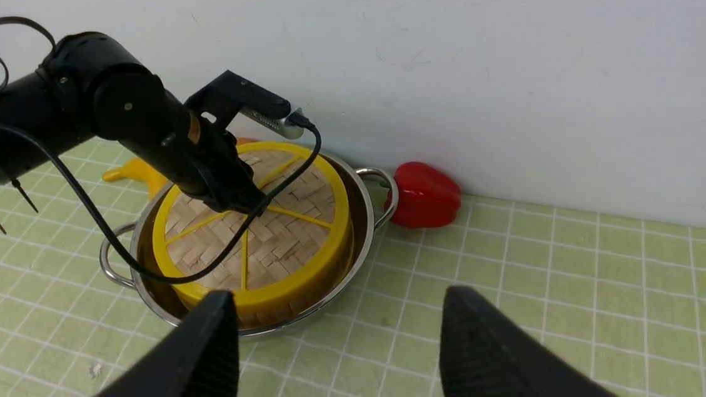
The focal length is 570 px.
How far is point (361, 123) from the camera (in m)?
0.705
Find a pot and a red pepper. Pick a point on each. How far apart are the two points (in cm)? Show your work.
Pot: at (157, 294), depth ~ 61.5 cm
Red pepper: at (429, 204), depth ~ 66.6 cm
Difference in the image plane ~ 31.9 cm
Depth difference = 66.6 - 61.5 = 5.1 cm
Total distance = sqrt(difference in the image plane**2 + depth difference**2) = sqrt(31.9**2 + 5.1**2) = 32.3 cm
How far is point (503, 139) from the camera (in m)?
0.651
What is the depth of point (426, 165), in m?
0.700
